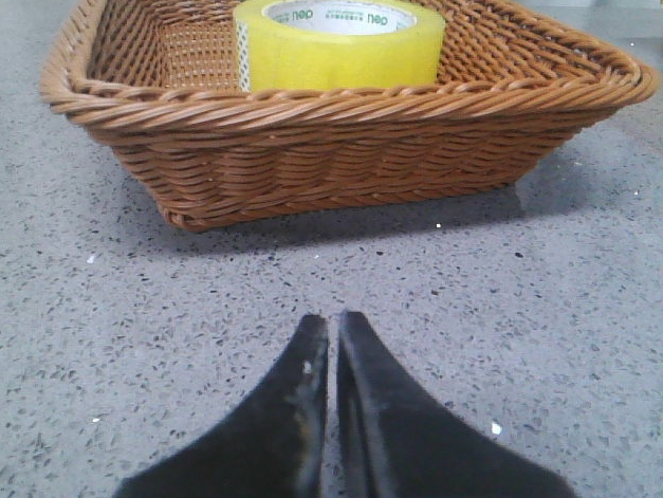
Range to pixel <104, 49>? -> 21.3 cm
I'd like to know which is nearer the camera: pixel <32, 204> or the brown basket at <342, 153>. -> The brown basket at <342, 153>
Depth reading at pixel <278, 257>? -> 20.8 cm
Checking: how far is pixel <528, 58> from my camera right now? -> 27.3 cm
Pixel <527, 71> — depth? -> 27.1 cm
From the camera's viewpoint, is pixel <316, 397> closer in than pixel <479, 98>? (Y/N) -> Y
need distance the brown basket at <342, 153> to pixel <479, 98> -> 5.2 cm
